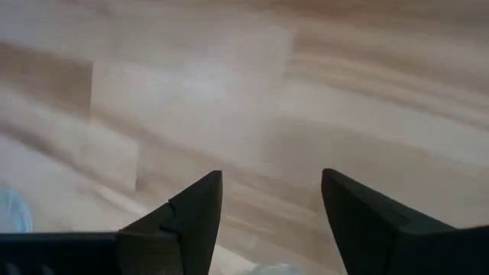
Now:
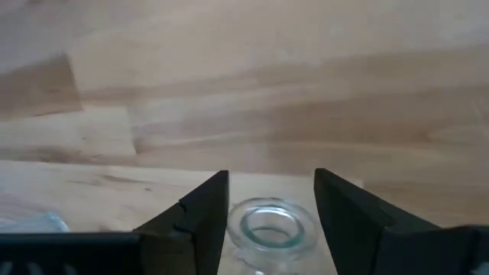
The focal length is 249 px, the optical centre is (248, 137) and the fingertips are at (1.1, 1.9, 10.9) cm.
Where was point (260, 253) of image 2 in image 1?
out of view
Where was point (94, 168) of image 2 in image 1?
[83, 178]
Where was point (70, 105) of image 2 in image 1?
[79, 112]
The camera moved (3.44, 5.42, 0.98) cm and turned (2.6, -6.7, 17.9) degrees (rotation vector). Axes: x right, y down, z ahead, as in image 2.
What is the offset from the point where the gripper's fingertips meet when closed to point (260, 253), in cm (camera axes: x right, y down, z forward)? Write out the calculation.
In image 1: out of view, so can't triangulate
Estimated depth ≈ 14.5 cm
Right of the camera = (x - centre x) × depth / focal length = (260 - 248) × 14.5 / 249 = 0.7 cm
Down from the camera = (y - centre y) × depth / focal length = (253 - 137) × 14.5 / 249 = 6.8 cm
From the fingertips = (right, down, depth) - fingertips = (0.7, 6.8, 14.5) - (1.1, 1.9, 10.9) = (-0.4, 4.9, 3.6) cm
Would closing now pinch that exact spot? no
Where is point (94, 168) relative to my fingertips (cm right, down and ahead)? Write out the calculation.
In image 1: (83, 178)
Lens distortion: small
With the camera's turn undone = (83, 178) rotated by (-2.6, 6.7, -17.9) degrees = (141, 229)
Parallax in y = 229 - 168 = 61 px
Pixels from centre = 229 - 137 = 92 px
Depth = (focal length × move down - pixels from centre × move ahead) / parallax = (249 × 5.42 - 92 × 0.98) / 61 = (1349.58 - 90.16) / 61 = 1259.42 / 61 = 20.6 cm
Right of the camera ≈ -12.9 cm
Down from the camera ≈ 2.6 cm
From the fingertips = (right, down, depth) - fingertips = (-12.9, 2.6, 20.6) - (1.1, 1.9, 10.9) = (-14.0, 0.7, 9.7) cm
Would closing now pinch that exact spot? no
